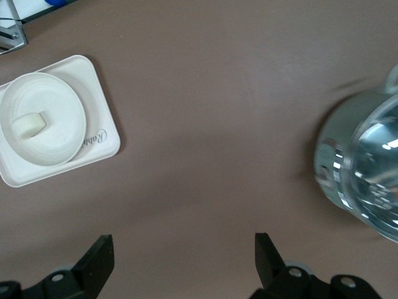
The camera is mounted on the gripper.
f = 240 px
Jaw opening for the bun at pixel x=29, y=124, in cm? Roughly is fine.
About 5 cm.
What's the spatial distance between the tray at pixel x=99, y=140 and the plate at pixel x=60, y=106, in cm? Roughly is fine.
About 11 cm.
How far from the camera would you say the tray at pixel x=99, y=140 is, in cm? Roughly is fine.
About 52 cm.
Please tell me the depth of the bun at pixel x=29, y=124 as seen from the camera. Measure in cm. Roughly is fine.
About 53 cm.
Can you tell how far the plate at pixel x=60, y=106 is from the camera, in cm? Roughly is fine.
About 52 cm.
